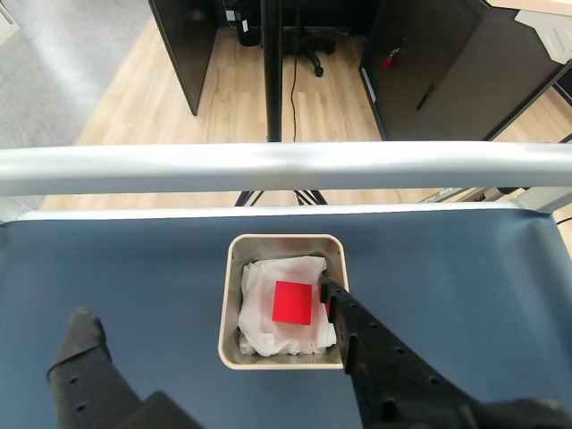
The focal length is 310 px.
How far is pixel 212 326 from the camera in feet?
0.894

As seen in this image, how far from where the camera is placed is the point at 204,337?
26.8 centimetres

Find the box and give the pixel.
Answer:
(228,303)

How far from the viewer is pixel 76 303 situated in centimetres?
28.0

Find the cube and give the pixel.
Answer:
(292, 301)

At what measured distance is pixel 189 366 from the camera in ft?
0.841

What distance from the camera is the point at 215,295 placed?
0.938 ft

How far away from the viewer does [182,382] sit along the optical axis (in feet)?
0.823

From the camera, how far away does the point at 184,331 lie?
270 millimetres

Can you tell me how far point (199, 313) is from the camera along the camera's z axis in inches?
10.94
